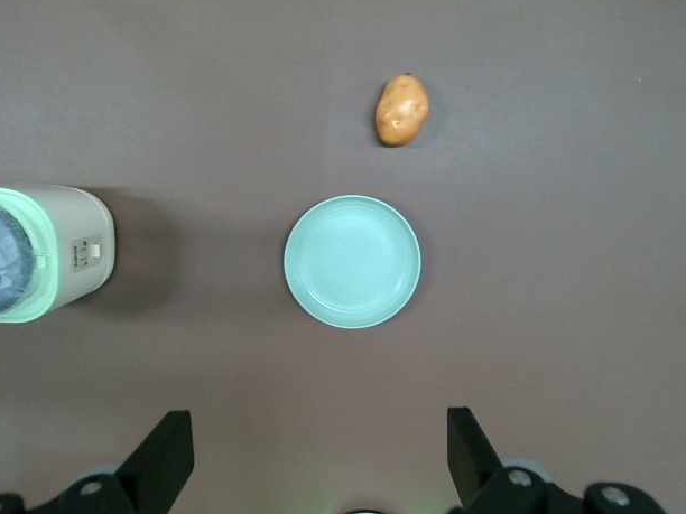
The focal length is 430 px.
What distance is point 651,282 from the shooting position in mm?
642

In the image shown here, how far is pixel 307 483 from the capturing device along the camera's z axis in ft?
2.387

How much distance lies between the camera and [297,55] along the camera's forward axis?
23.74 inches

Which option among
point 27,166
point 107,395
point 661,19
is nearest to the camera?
point 661,19

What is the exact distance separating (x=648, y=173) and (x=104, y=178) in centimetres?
79.9

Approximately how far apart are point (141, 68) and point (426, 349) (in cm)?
59.1

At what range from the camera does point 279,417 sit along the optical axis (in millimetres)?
707

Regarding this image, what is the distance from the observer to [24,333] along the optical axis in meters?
0.697

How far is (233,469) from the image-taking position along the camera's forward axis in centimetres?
72.8

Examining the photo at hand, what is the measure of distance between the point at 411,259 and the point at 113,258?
1.463 ft

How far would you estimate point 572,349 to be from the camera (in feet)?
2.187

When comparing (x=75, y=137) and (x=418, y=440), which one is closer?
(x=75, y=137)

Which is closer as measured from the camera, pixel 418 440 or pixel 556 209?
pixel 556 209

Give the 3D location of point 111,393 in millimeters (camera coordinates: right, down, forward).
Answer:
(-379, 224, 711)

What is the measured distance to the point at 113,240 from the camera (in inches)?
25.46

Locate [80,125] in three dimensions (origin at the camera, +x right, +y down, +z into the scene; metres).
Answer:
(-0.384, -0.192, 0.633)

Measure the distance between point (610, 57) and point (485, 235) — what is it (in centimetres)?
29.7

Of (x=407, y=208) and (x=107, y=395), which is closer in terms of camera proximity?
(x=407, y=208)

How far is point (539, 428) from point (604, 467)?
0.440ft

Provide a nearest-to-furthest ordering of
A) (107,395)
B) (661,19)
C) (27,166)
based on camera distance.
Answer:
(661,19) < (27,166) < (107,395)

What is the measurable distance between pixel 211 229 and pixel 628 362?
26.80 inches

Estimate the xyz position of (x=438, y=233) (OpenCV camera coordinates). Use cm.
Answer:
(14.3, -3.5, 64.1)

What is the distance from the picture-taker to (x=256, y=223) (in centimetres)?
65.0
